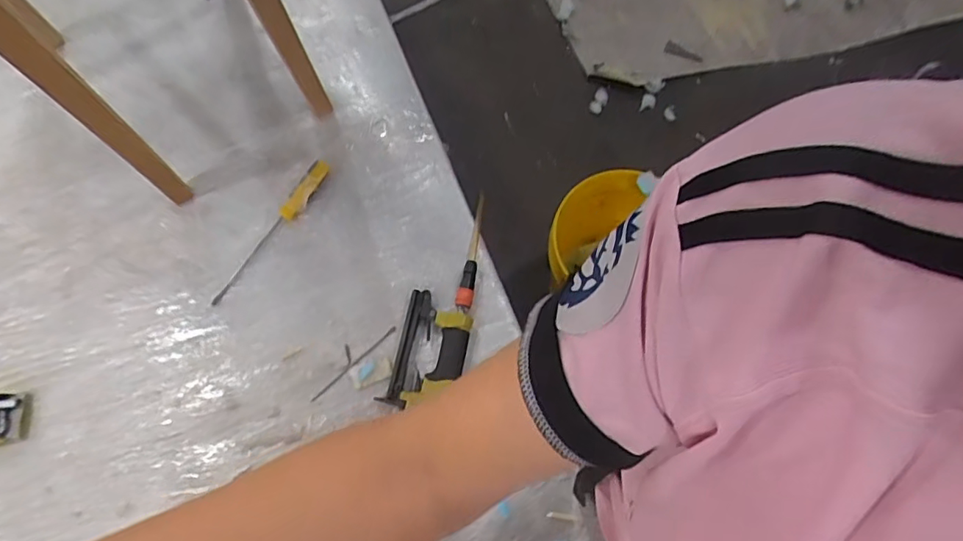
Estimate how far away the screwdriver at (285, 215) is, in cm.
90.5
